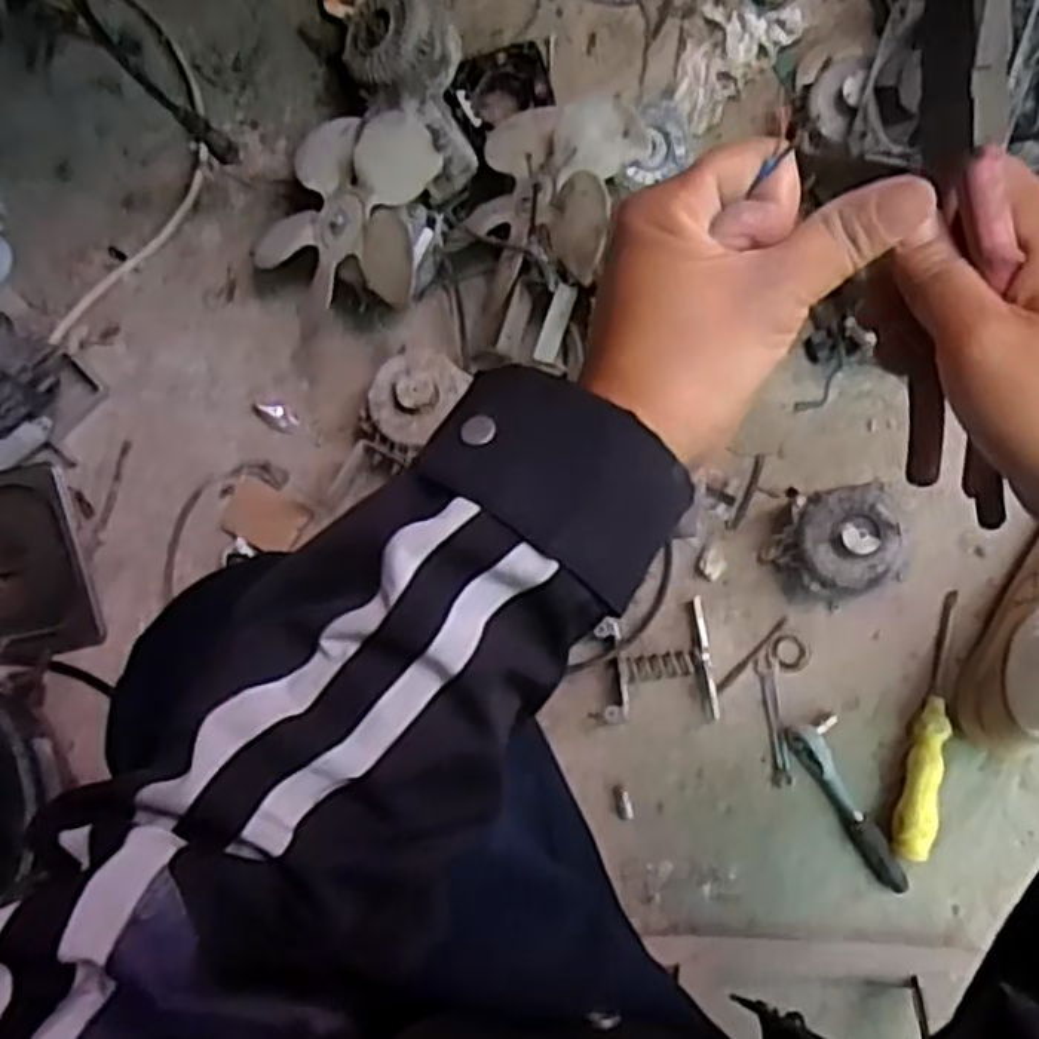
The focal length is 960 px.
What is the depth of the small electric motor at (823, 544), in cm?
75.4
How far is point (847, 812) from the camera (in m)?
0.750
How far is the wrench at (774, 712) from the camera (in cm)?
77.7
